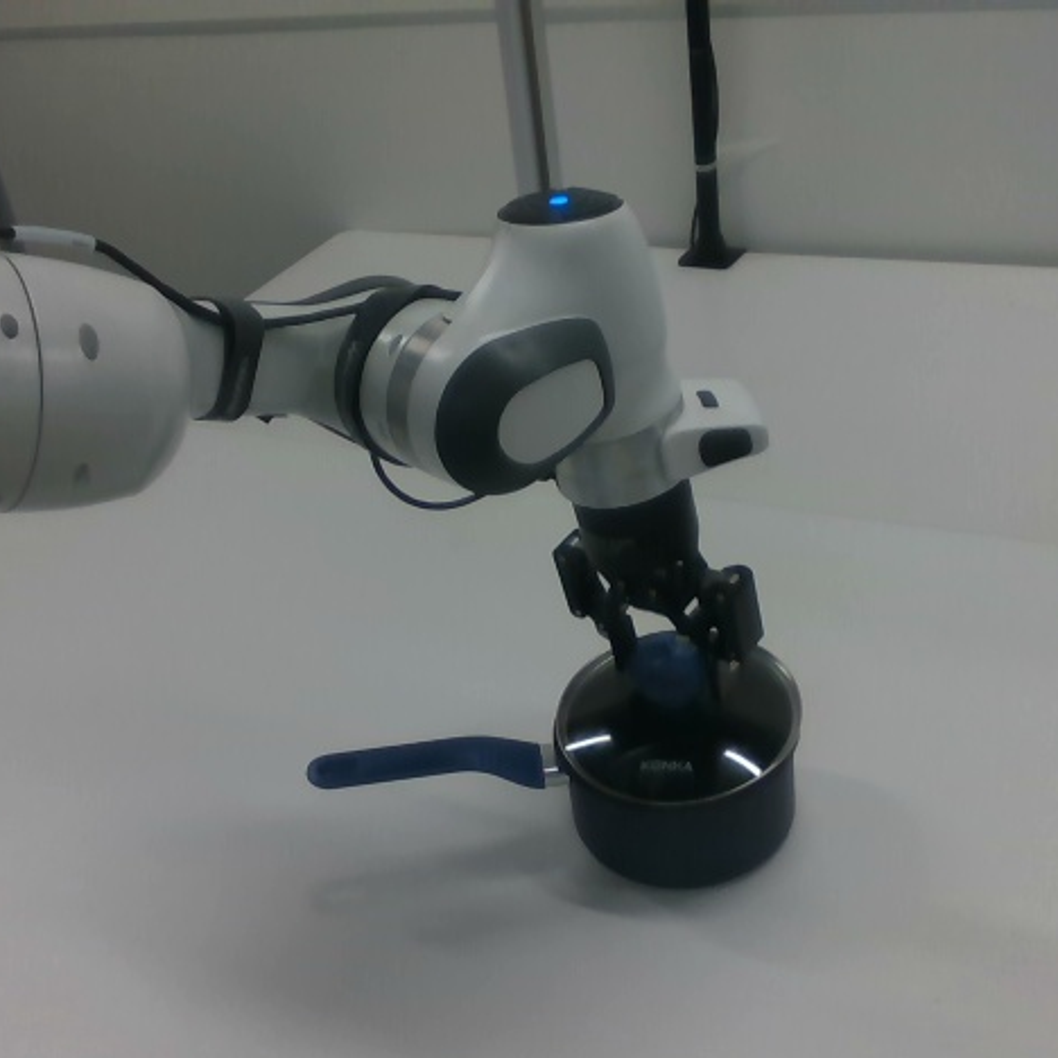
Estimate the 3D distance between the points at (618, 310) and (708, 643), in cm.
24.2
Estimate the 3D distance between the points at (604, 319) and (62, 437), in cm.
30.7
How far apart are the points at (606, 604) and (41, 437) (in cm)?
44.6
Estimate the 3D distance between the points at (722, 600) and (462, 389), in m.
0.239
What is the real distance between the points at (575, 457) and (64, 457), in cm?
32.4
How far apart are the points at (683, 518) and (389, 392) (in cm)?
21.2
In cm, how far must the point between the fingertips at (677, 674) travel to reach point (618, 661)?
4.2
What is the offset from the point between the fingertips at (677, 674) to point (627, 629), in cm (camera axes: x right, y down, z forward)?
-3.3, -3.0, 1.2
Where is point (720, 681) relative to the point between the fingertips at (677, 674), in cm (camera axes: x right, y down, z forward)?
2.3, 0.0, -4.2
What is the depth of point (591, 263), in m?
0.725
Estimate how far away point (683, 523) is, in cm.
83.9
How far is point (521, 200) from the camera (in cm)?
75.0
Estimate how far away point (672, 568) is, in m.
0.856
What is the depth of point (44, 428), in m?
0.548
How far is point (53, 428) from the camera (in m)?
0.549
